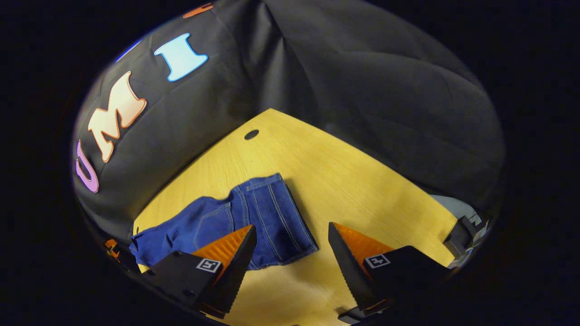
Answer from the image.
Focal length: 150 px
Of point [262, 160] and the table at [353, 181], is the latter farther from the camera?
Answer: Nope.
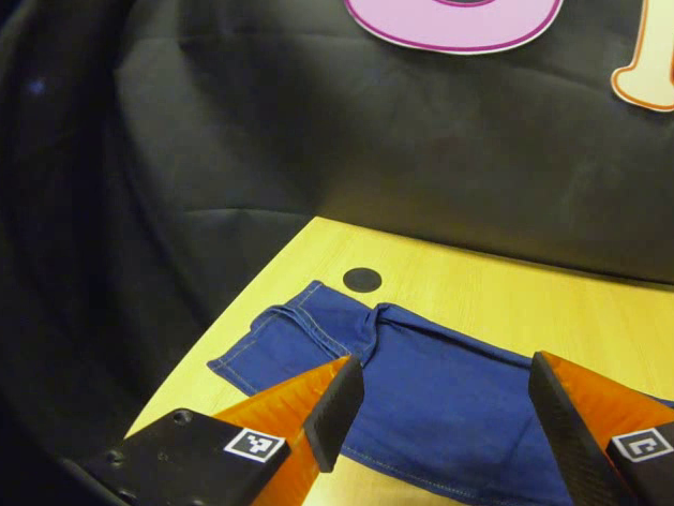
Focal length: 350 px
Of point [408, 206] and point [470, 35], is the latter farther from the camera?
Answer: Nope.
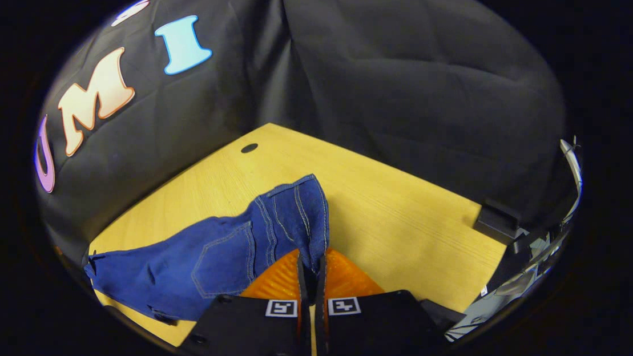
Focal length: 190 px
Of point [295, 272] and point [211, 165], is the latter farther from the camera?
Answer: Yep.
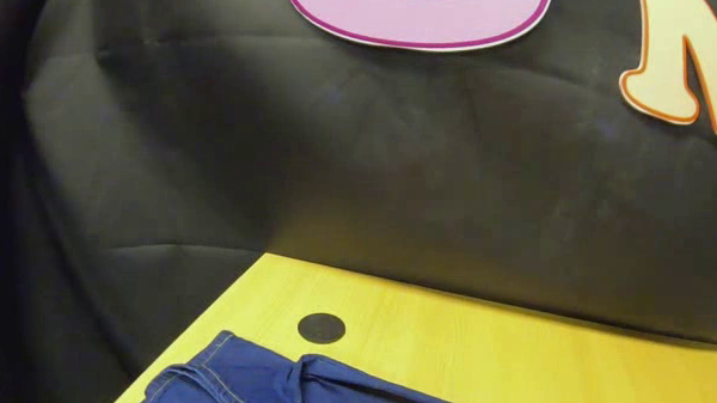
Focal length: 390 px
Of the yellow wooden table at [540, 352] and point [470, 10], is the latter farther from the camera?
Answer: Nope.
